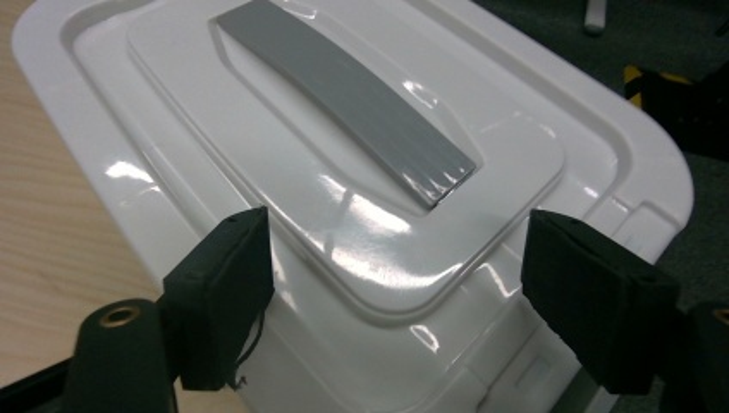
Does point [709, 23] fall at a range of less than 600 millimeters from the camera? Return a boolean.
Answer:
false
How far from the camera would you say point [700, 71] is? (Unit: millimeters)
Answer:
1340 millimeters
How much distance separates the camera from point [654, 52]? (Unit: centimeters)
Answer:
138.1 centimeters
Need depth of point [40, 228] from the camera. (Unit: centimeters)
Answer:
25.0 centimeters
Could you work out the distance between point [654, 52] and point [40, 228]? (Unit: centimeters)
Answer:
181.9 centimeters
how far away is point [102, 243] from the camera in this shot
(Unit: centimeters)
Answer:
24.7 centimeters
